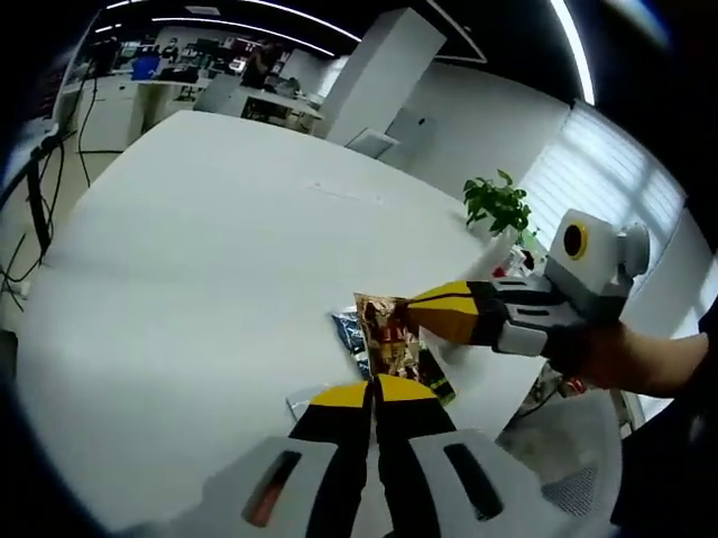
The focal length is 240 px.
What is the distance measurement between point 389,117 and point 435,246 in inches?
111.41

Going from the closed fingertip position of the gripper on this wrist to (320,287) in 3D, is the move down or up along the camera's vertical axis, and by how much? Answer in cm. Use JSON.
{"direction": "up", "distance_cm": 2.7}

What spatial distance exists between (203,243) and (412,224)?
1.737ft

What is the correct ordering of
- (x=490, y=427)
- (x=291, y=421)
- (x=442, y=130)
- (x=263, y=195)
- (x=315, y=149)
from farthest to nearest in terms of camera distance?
(x=442, y=130)
(x=315, y=149)
(x=263, y=195)
(x=490, y=427)
(x=291, y=421)

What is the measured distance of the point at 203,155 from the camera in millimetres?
394

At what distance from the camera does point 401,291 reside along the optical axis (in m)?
0.374

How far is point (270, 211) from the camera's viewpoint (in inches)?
14.32

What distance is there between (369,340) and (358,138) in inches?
48.14

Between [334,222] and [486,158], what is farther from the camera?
[486,158]

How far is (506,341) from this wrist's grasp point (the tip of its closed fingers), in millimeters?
92

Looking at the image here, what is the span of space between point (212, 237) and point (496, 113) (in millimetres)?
3200

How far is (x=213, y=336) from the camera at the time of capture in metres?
0.177

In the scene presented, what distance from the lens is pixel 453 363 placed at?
30.4cm

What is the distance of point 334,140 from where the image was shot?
103.56 inches

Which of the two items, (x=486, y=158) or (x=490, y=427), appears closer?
(x=490, y=427)

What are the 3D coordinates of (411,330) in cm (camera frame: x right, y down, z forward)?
(3.2, 4.2, 15.7)

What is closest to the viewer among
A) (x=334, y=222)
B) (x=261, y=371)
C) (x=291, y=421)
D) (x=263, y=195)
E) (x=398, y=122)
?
(x=291, y=421)

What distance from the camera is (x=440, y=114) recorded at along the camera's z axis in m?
2.704

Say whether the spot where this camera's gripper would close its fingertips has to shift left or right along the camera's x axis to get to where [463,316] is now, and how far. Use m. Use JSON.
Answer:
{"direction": "right", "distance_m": 0.064}

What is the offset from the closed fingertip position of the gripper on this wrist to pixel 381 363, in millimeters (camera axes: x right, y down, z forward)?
(13, 8, 13)

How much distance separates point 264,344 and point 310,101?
538.9cm

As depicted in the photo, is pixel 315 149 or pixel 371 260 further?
pixel 315 149

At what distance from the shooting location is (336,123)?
2.454m

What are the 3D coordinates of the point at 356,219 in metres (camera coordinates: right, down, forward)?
(-0.017, -0.104, 0.492)

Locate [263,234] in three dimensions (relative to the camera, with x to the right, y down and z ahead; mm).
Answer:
(-144, -48, 312)

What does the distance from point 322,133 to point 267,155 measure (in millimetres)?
2467

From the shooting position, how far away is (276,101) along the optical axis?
1.789 meters
